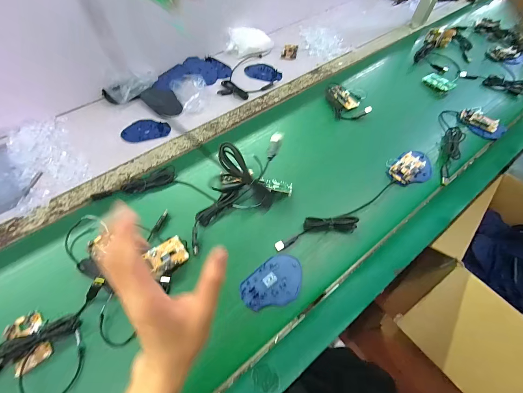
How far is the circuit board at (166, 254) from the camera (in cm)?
41.6
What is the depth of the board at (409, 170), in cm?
54.2
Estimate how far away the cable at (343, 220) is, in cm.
46.4
